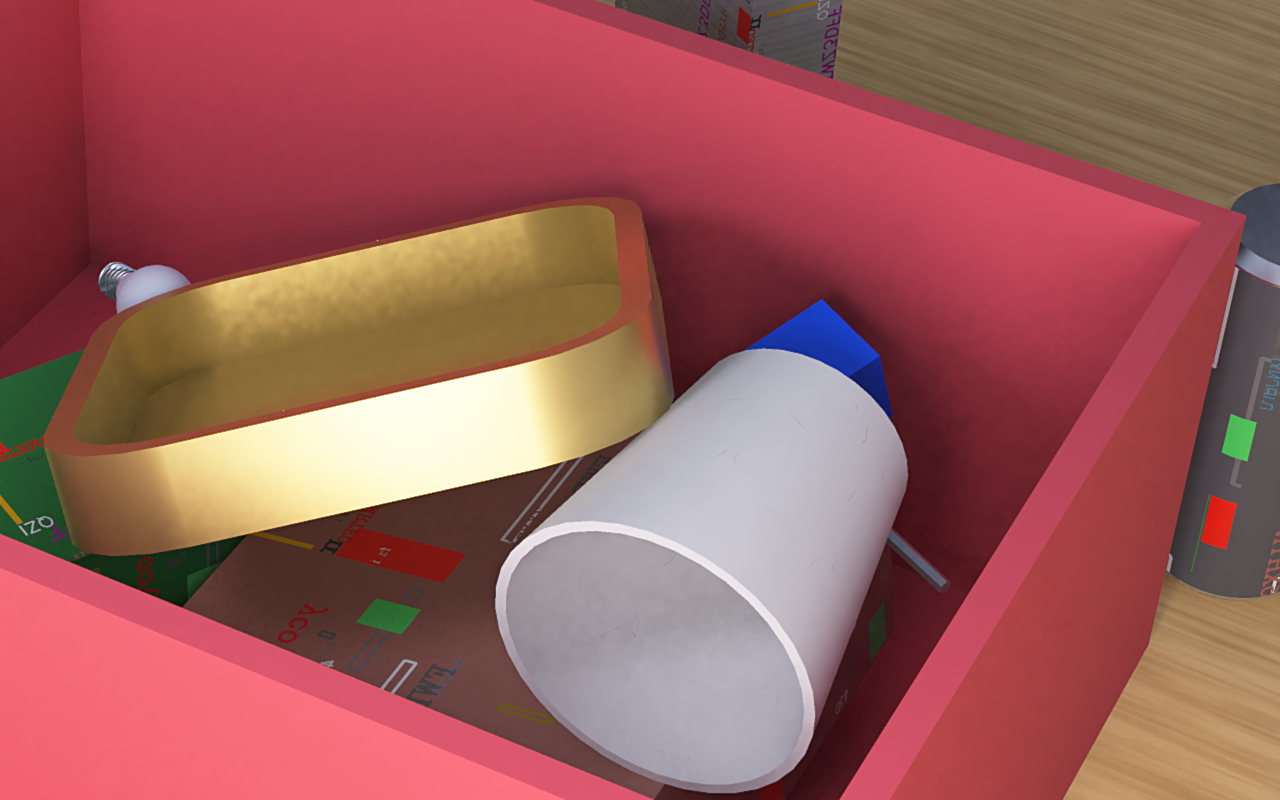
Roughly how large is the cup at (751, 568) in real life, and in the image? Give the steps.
Real size ≈ 11.6 cm
Edges: (572, 732), (897, 435)
Apparent size = √((897 − 572)² + (732 − 435)²) = 440 px
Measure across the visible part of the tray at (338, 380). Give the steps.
Real size ≈ 16.7 cm
Edges: (45, 448), (662, 307)
Apparent size = √((662 − 45)² + (448 − 307)²) = 633 px
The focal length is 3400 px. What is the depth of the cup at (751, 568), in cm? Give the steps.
Depth = focal length × real size ÷ apparent size = 3400 × 11.6 ÷ 440 = 89.6 cm
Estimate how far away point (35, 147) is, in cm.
112.4
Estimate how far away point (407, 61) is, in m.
1.07
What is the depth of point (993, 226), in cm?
100.1
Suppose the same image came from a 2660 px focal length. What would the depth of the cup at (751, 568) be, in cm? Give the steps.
Depth = focal length × real size ÷ apparent size = 2660 × 11.6 ÷ 440 = 70.1 cm
